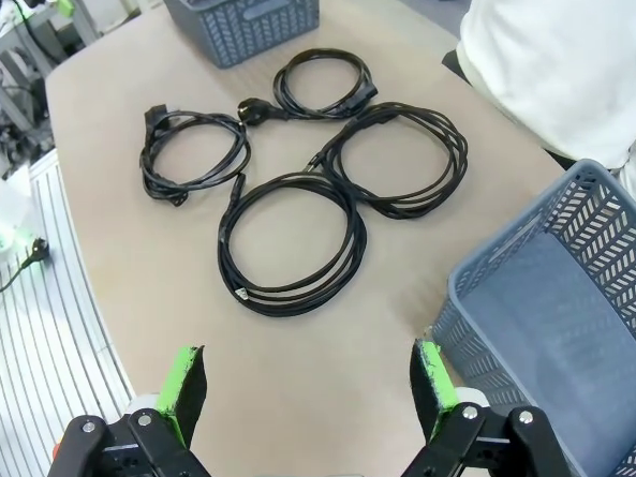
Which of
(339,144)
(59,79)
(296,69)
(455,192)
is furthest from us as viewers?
(59,79)

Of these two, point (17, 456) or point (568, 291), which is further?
point (17, 456)

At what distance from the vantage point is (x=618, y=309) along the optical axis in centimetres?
34.9

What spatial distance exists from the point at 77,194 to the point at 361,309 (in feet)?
1.440

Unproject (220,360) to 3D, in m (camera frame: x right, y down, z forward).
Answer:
(-0.101, 0.127, 0.382)

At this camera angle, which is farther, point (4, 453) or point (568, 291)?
point (4, 453)

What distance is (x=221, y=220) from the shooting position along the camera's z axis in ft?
1.457

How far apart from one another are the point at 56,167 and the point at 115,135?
32.5 centimetres

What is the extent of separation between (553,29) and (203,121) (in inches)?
19.36

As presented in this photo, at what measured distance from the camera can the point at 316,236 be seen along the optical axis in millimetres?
437

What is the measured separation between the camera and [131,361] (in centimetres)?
38.7

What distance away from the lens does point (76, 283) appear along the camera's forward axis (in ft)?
1.952

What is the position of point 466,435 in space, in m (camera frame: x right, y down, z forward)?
(0.037, 0.048, 0.082)

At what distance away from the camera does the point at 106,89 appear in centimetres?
60.3

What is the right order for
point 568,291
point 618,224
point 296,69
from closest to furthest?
point 618,224 < point 568,291 < point 296,69

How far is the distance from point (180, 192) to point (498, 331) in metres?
0.403

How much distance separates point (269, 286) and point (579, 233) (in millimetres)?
352

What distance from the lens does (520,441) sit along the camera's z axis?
78 mm

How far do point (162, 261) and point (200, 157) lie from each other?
0.508 feet

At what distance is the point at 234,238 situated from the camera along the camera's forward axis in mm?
444

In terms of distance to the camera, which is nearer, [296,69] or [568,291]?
[568,291]

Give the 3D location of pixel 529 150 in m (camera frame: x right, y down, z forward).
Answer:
(0.289, -0.121, 0.469)

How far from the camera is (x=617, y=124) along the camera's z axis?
0.391 metres
